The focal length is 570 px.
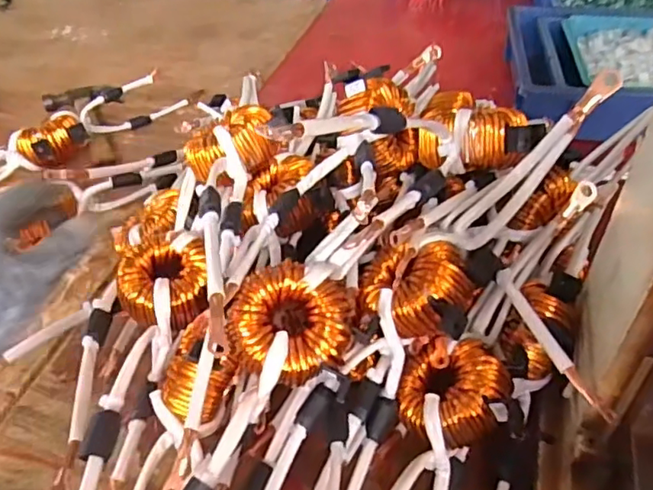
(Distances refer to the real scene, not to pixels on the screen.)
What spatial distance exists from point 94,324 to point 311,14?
2.692 feet

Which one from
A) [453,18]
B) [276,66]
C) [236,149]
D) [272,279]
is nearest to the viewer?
[272,279]

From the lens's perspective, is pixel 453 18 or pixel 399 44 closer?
pixel 399 44

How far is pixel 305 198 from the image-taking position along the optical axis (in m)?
0.474

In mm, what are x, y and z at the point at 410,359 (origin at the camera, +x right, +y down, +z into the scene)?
(63, 87, 431)

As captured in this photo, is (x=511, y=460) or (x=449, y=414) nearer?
(x=449, y=414)

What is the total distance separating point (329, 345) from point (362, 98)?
22.5 centimetres

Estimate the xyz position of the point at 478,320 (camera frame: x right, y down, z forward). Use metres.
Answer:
(0.119, 0.059, 0.446)

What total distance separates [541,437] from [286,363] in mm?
214

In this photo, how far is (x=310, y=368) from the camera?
0.360 m

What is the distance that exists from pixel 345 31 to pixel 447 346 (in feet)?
2.422

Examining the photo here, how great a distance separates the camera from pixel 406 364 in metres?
0.430

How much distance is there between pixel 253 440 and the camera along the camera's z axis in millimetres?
425

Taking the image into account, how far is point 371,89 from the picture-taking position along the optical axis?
488mm

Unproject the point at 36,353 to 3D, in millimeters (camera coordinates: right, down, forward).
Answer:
(-251, 94, 494)

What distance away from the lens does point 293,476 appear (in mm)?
410

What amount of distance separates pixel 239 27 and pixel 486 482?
0.886 meters

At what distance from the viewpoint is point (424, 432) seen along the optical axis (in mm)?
392

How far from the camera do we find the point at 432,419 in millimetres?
388

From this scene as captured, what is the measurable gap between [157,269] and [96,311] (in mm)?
56

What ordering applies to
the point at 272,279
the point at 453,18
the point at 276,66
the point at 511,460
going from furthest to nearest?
the point at 453,18 → the point at 276,66 → the point at 511,460 → the point at 272,279

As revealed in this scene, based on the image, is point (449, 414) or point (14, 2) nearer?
point (449, 414)

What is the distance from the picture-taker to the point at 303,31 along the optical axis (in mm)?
1022
